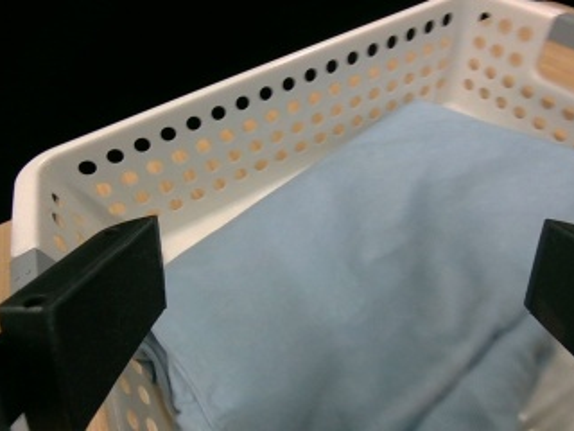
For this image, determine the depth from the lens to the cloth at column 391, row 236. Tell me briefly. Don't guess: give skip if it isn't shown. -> Roughly 18.5 cm from the viewpoint.
